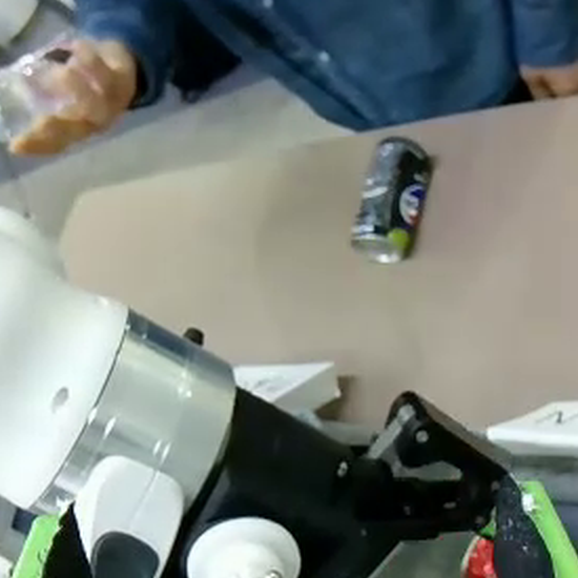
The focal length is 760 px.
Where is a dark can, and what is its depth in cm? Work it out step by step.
Pixel: (396, 183)
Edge pixels: (363, 192), (422, 208)
Size in the image = √((422 - 363)² + (208 - 192)²) = 61 px
Physical size ≈ 5.9 cm
Distance = focal length · physical size / size in the image = 760 · 5.9 / 61 = 73.5 cm
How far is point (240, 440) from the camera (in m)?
0.281
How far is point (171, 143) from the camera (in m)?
3.002
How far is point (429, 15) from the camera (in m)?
0.683
